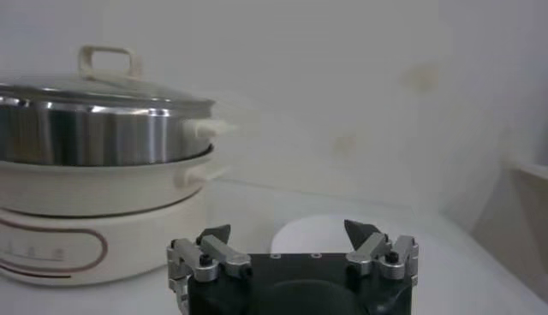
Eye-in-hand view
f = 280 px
depth of the spot at pixel (310, 186): 27.7 inches
depth of the spot at pixel (100, 240): 12.2 inches
depth of the spot at pixel (244, 112): 27.4 inches
depth of the spot at pixel (330, 252): 18.9 inches
depth of the spot at pixel (42, 238): 11.4 inches
depth of the spot at pixel (453, 258): 19.5 inches
